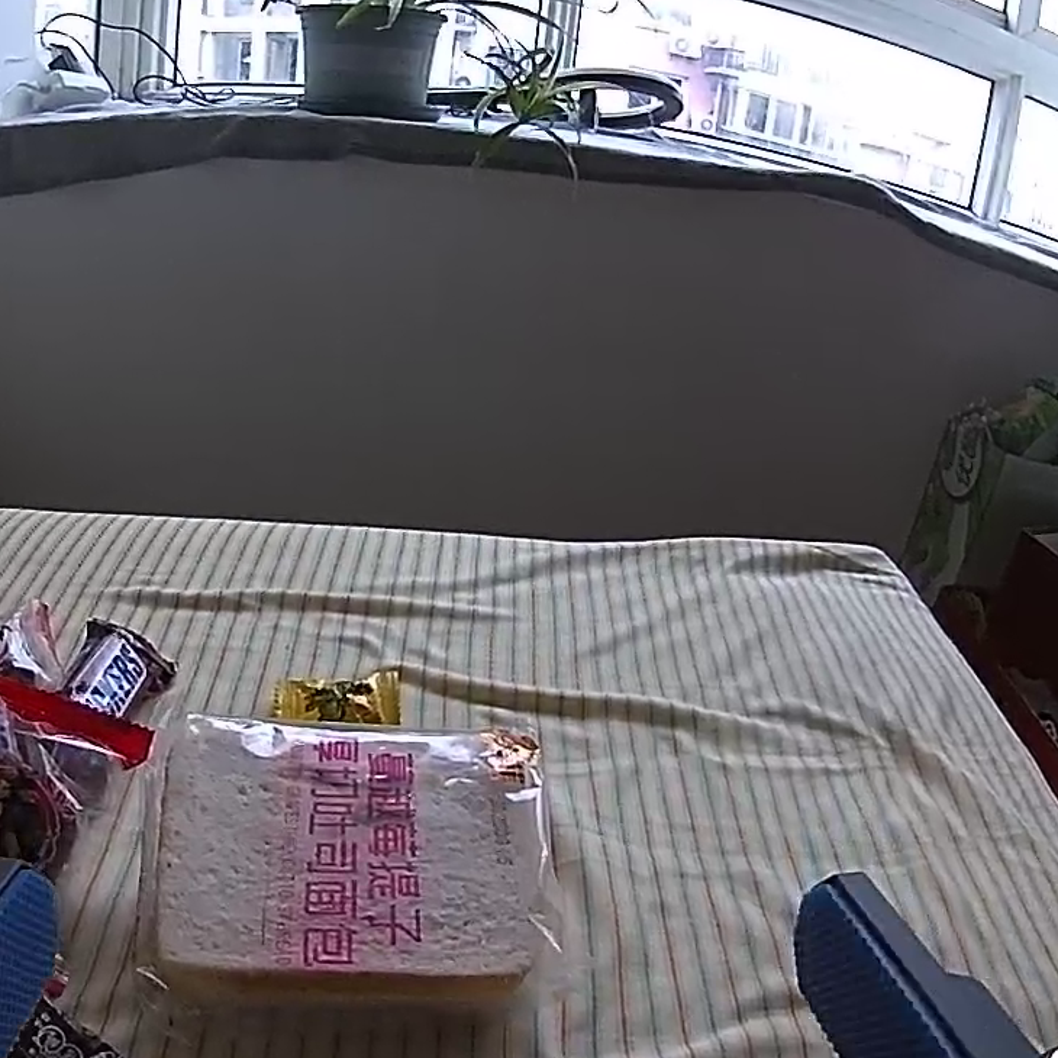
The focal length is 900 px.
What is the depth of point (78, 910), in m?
0.248
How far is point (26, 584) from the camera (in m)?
0.391
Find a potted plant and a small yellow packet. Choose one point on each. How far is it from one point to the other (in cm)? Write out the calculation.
Potted plant: at (370, 45), depth ≈ 71.9 cm
Small yellow packet: at (297, 693), depth ≈ 34.1 cm
Difference across the image ≈ 57.0 cm
Depth difference = 71.9 - 34.1 = 37.8 cm
Total distance = √(difference across the image² + depth difference²) = √(57.0² + 37.8²) = 68.4 cm
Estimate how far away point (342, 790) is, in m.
0.240
